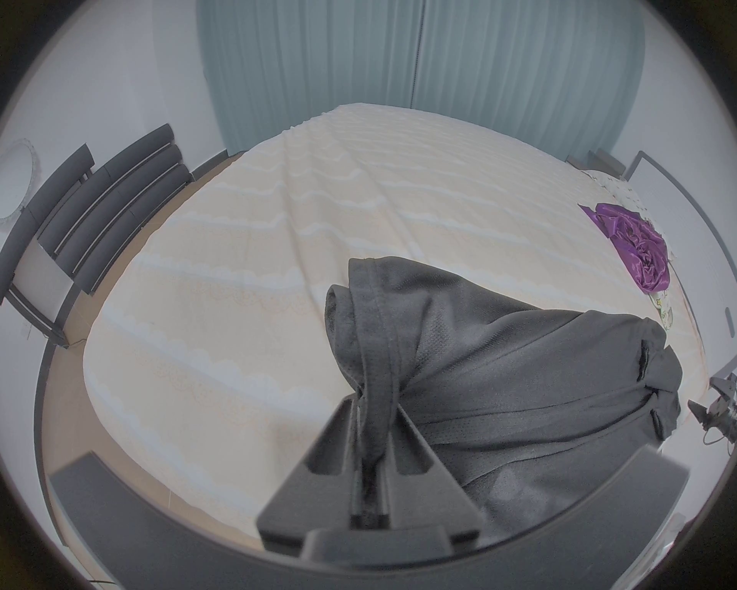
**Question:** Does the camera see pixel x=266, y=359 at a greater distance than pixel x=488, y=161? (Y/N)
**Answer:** N

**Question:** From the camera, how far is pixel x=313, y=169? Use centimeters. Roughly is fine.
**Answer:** roughly 28 cm

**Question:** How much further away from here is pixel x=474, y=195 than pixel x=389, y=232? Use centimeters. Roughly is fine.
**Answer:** roughly 7 cm

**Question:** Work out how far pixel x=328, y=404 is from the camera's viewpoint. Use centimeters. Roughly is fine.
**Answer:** roughly 11 cm

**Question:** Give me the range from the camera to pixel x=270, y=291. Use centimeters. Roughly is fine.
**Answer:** roughly 16 cm

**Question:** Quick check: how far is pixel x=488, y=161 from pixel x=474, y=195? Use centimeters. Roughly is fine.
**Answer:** roughly 24 cm

